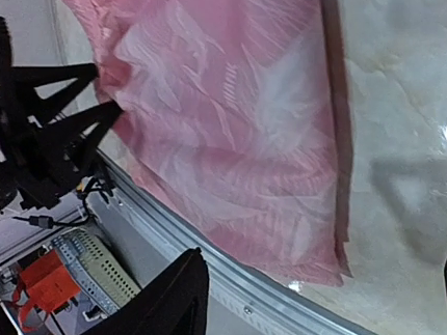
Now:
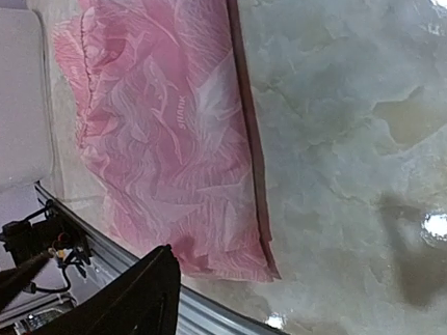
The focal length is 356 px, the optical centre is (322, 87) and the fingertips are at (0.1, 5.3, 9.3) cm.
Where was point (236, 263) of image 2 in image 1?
[302, 272]
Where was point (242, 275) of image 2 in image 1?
[308, 280]
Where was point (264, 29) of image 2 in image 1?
out of view
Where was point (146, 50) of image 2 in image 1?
out of view
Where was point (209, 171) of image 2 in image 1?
[277, 179]
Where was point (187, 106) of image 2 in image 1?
[242, 84]
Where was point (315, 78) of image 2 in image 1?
out of view
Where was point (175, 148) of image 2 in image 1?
[222, 126]
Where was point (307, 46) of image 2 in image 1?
out of view
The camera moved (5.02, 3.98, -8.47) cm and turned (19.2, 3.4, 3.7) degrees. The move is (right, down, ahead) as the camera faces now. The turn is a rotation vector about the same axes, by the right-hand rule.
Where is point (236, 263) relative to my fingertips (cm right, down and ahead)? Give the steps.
Same point in image 1: (302, 272)
Lens distortion: large, but it has little effect on this depth
Corrected for the turn = (302, 272) rotated by (-19.2, -3.4, -3.7) degrees = (292, 468)
Parallax in y = 468 - 263 = 205 px
Pixels from centre = 468 - 87 = 381 px
Depth = (focal length * move down - pixels from centre * move ahead) / parallax = (356 * 3.98 - 381 * (-8.47)) / 205 = (1416.88 - (-3227.07)) / 205 = 4643.95 / 205 = 22.7 cm
Right of the camera ~ -6.2 cm
Down from the camera ~ 12.6 cm
Offset = (right, down, depth) - fingertips = (-6.2, 12.6, 22.7) - (0.1, 5.3, 9.3) = (-6.3, 7.3, 13.4) cm
Between the fingers? no
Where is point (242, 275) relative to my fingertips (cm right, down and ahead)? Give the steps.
Same point in image 1: (308, 280)
Lens distortion: large, but it has little effect on this depth
Corrected for the turn = (308, 280) rotated by (-19.2, -3.4, -3.7) degrees = (300, 481)
Parallax in y = 481 - 275 = 206 px
Pixels from centre = 481 - 87 = 394 px
Depth = (focal length * move down - pixels from centre * move ahead) / parallax = (356 * 3.98 - 394 * (-8.47)) / 206 = (1416.88 - (-3337.18)) / 206 = 4754.06 / 206 = 23.1 cm
Right of the camera ~ -5.9 cm
Down from the camera ~ 13.8 cm
Offset = (right, down, depth) - fingertips = (-5.9, 13.8, 23.1) - (0.1, 5.3, 9.3) = (-6.0, 8.5, 13.8) cm
Between the fingers? no
